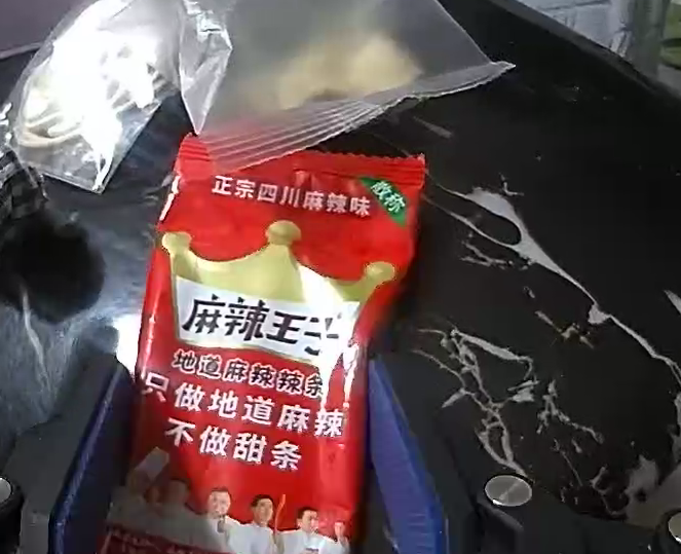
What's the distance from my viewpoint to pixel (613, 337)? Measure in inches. The depth is 5.3 inches.
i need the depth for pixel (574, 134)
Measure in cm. It's roughly 16.5 centimeters from the lens.
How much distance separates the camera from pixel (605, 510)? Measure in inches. Estimated at 4.6 inches.
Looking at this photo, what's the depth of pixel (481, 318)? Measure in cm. Looks like 14.1 centimeters.
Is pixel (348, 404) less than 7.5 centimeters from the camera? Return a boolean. False
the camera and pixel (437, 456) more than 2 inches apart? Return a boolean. True
